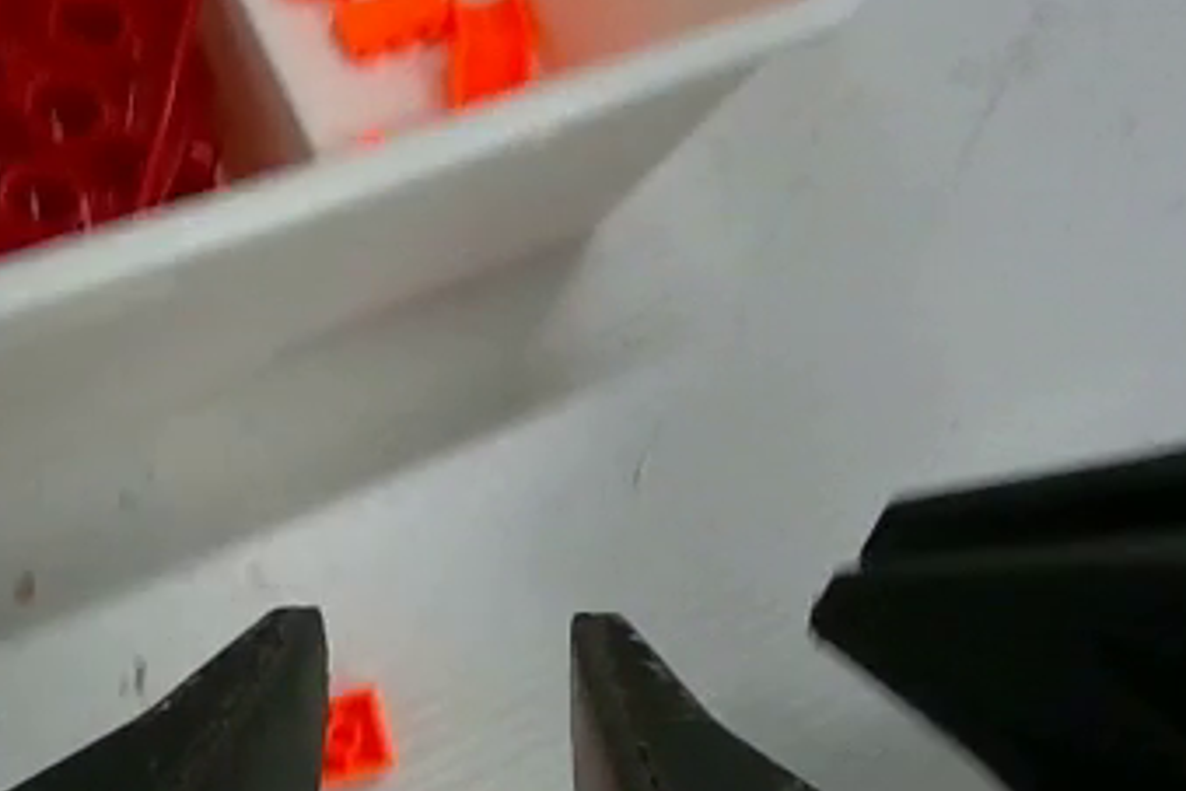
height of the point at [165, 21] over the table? Its height is 5.8 cm.
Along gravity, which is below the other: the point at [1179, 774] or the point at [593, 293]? The point at [593, 293] is lower.
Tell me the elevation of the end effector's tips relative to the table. I'd estimate 11.8 cm.
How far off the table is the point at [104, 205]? It's 5.4 cm up.
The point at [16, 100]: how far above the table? Its height is 5.7 cm.
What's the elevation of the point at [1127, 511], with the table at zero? Its height is 10.4 cm.
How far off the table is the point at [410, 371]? It's 0.0 cm up.
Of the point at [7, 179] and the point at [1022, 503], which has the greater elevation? The point at [1022, 503] is higher.
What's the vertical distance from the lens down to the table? It's 26.4 cm up.
